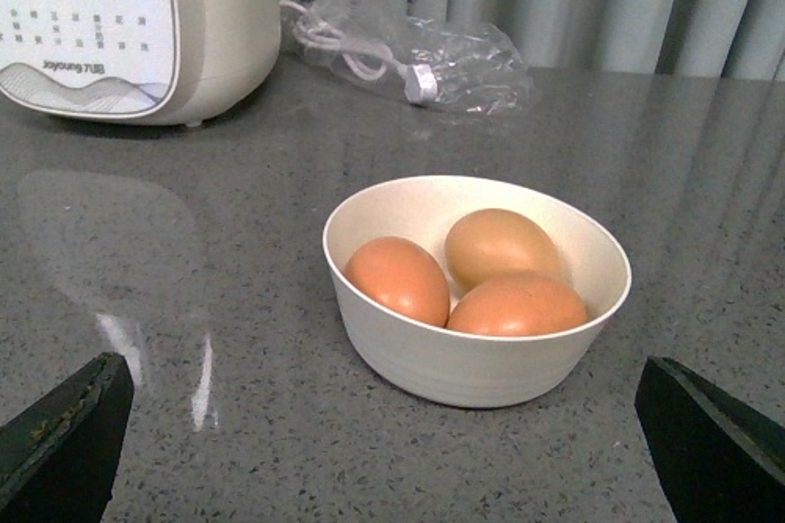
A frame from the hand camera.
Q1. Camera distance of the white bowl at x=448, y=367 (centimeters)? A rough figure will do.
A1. 21 cm

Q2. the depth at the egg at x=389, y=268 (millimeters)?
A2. 243 mm

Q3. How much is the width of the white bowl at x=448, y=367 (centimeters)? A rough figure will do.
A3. 11 cm

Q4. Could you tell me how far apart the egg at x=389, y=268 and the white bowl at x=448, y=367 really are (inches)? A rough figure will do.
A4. 2 in

